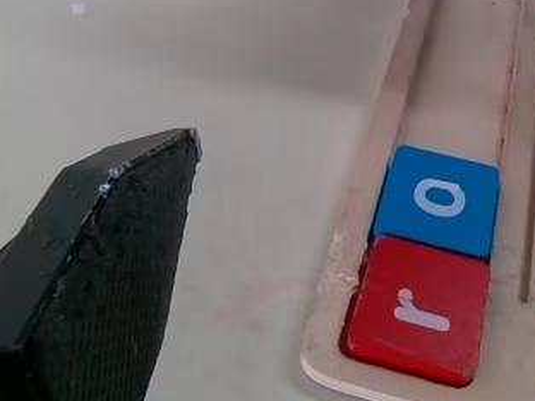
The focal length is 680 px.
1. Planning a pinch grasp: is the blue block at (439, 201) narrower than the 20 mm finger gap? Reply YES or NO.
NO
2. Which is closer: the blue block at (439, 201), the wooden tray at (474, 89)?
the blue block
